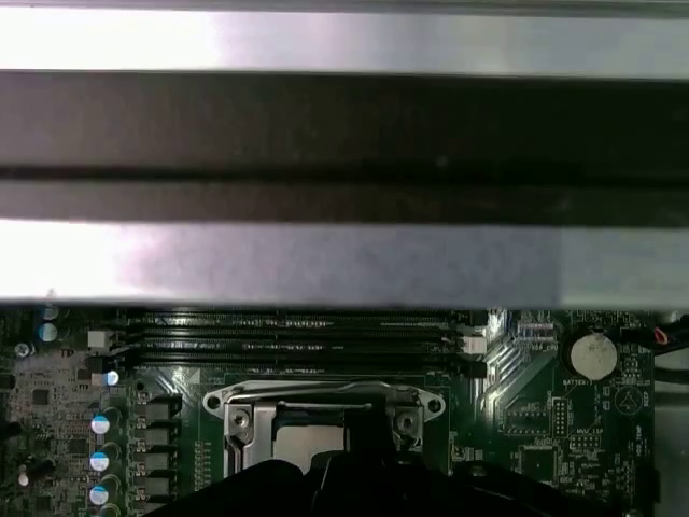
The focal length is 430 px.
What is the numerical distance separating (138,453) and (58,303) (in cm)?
17.7

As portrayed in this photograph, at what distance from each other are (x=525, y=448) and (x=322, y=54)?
8.00 inches

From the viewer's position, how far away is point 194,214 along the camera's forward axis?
0.033 m

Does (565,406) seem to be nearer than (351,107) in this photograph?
No

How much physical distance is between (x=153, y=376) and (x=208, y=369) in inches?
0.94

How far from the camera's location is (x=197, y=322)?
18.0 centimetres

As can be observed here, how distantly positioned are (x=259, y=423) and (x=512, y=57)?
0.208m

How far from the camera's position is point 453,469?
18.2 centimetres

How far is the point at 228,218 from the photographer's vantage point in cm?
3.3

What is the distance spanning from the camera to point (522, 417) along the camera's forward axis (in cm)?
18.3

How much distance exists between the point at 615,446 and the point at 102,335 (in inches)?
8.56

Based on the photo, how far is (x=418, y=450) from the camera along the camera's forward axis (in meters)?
0.178

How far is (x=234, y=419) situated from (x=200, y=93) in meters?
0.167

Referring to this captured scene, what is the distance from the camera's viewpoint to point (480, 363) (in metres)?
0.166

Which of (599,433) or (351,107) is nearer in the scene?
(351,107)

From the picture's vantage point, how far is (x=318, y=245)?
1.32 inches

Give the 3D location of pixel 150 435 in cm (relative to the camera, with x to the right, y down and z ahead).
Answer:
(-7.9, 7.1, 17.5)

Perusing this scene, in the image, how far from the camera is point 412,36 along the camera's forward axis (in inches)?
8.22

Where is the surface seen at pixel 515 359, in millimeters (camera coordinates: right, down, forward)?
(74, 41, 183)

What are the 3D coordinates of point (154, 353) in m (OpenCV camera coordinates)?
(-0.080, 0.039, 0.180)
